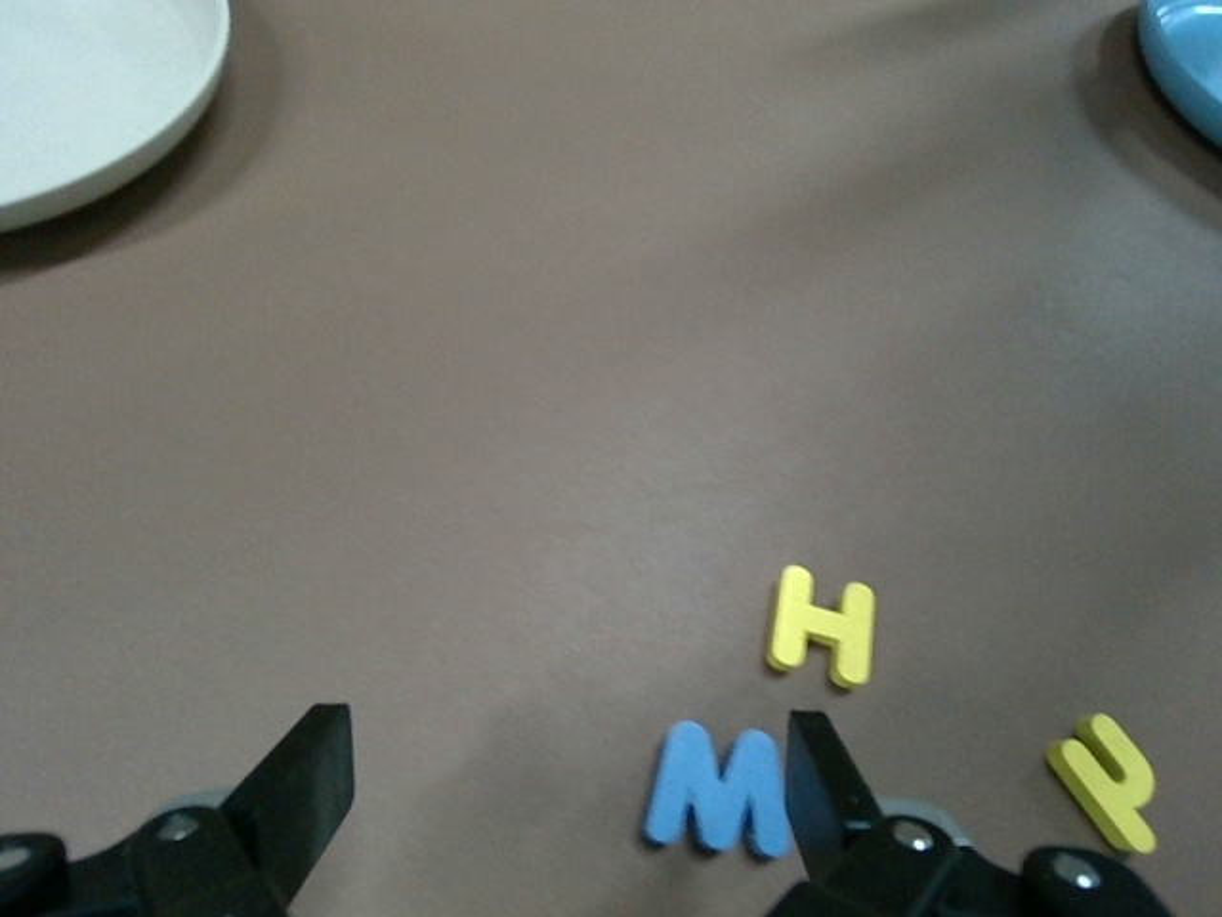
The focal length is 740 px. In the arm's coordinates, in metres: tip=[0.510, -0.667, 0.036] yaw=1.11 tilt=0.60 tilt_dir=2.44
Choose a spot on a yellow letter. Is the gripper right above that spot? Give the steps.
Yellow letter: pixel (799, 621)
Where the gripper would land: (556, 768)
Error right in the picture ≈ 0.072 m
Error up in the picture ≈ 0.040 m
Picture right, in the arm's axes = (cos(yaw), sin(yaw)) = (cos(1.11), sin(1.11)) = (0.445, 0.896)
Picture up, in the arm's axes = (-sin(yaw), cos(yaw)) = (-0.896, 0.445)
Move = error right × picture right + error up × picture up = 0.072 × (0.445, 0.896) + 0.040 × (-0.896, 0.445) = (-0.004, 0.082) m
Goal = tip + move = (0.510, -0.667) + (-0.004, 0.082) = (0.506, -0.585) m
Distance to move = √((-0.004)² + 0.082²) = 0.082 m
Lined up (within 0.02 m)? 0.082 ≥ 0.02, so no
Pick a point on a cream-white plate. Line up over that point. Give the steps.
Cream-white plate: pixel (107, 81)
Where the gripper would land: (556, 768)
Error right in the picture ≈ -0.182 m
Error up in the picture ≈ 0.249 m
Picture right, in the arm's axes = (cos(yaw), sin(yaw)) = (cos(1.11), sin(1.11)) = (0.445, 0.896)
Picture up, in the arm's axes = (-sin(yaw), cos(yaw)) = (-0.896, 0.445)
Move = error right × picture right + error up × picture up = -0.182 × (0.445, 0.896) + 0.249 × (-0.896, 0.445) = (-0.304, -0.052) m
Goal = tip + move = (0.510, -0.667) + (-0.304, -0.052) = (0.206, -0.719) m
Distance to move = √((-0.304)² + (-0.052)²) = 0.308 m
Lined up to begin with (within 0.02 m)? 0.308 ≥ 0.02, so no
